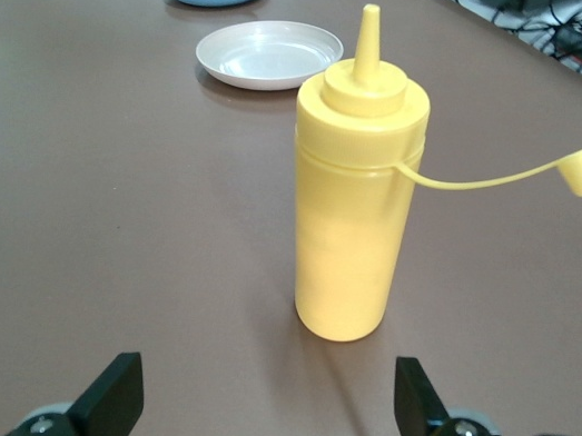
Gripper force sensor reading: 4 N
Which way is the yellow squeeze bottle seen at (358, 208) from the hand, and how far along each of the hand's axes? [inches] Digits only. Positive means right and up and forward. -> [1.5, 2.2, 1.9]
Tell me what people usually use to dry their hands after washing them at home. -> People usually dry their hands with a towel.
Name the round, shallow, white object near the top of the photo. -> a plate
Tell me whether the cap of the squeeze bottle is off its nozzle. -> Yes, the cap is hanging off to the side on its strap.
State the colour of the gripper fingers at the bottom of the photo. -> black
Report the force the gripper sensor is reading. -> The gripper force sensor reads 4 N.
